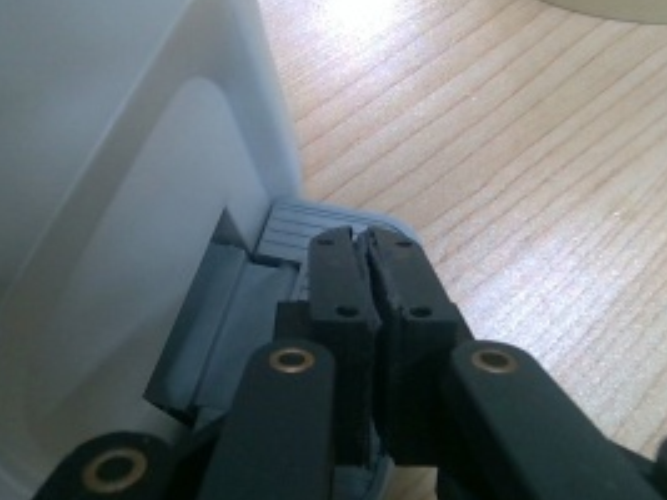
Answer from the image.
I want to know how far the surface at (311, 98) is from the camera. 16.8 cm
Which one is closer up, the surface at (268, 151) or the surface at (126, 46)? The surface at (126, 46)
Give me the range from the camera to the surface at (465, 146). 14.9 cm
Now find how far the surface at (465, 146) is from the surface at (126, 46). 10.1 cm
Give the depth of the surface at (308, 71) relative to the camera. 17.5 cm
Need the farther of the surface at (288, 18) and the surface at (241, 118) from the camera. The surface at (288, 18)
